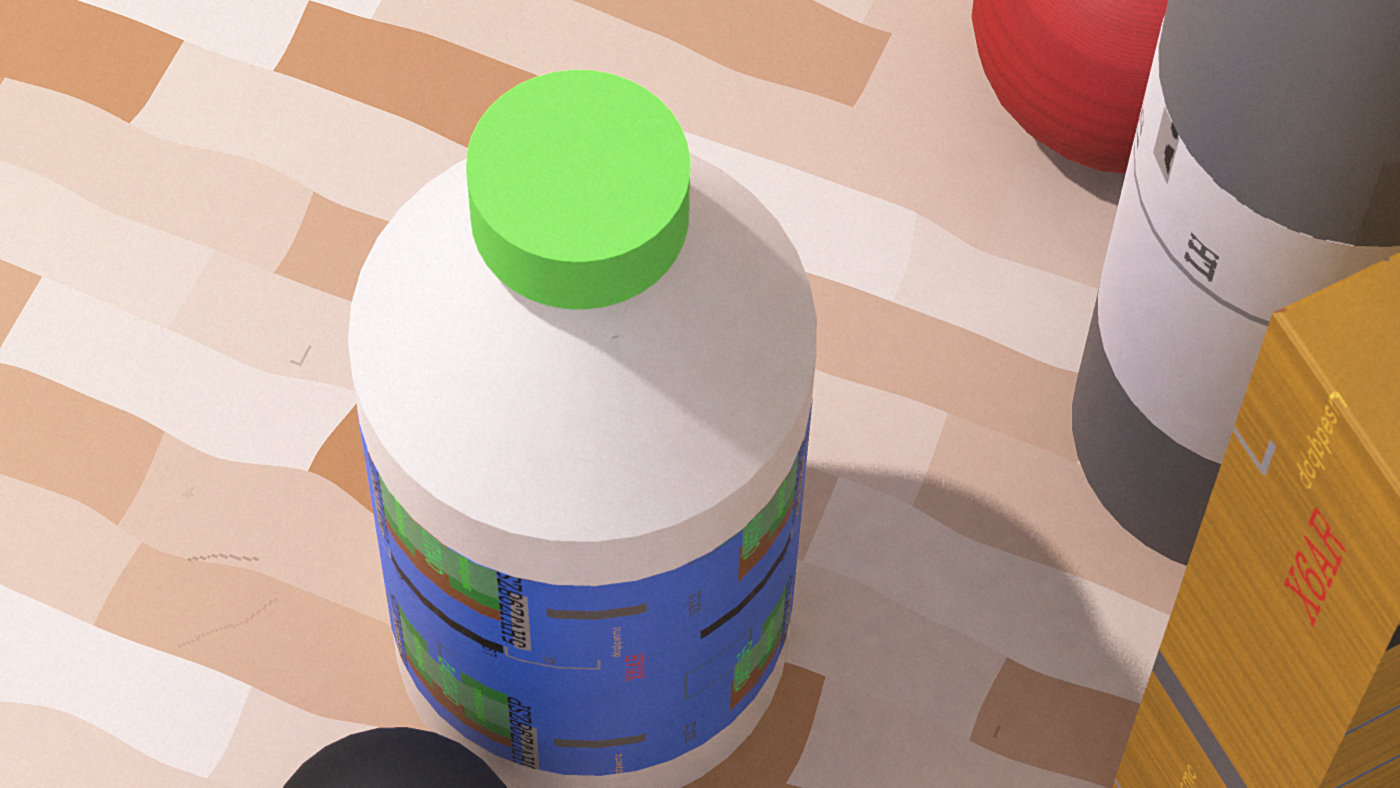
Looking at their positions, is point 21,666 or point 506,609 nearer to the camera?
point 506,609

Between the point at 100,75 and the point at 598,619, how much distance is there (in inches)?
7.50

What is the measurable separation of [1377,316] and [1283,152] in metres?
0.067

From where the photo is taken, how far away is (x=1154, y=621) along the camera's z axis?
0.593m

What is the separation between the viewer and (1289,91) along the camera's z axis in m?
0.473

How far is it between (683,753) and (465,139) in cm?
13.5

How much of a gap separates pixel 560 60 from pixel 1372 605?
10.11 inches

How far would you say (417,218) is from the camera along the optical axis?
495mm

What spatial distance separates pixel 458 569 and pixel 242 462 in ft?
0.366

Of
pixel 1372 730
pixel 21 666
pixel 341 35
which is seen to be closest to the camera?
pixel 1372 730

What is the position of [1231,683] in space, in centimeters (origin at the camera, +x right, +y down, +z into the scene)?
(7.6, 4.1, 49.0)

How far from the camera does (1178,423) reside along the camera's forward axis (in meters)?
0.559

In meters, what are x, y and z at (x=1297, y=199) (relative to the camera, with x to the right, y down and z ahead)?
(0.085, -0.028, 0.489)

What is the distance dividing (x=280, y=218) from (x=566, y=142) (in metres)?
0.178

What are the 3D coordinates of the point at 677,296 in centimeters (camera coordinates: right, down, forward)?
(-0.3, -1.3, 47.2)

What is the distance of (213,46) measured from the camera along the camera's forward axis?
2.116 feet

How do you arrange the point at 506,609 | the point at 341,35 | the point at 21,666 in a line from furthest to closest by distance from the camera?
1. the point at 341,35
2. the point at 21,666
3. the point at 506,609

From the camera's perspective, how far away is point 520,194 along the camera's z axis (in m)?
0.455

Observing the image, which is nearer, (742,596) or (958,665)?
(742,596)

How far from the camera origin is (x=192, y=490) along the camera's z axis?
602mm

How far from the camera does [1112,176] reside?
0.635 meters

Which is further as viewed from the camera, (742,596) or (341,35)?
(341,35)

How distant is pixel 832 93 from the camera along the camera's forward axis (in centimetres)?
64.2
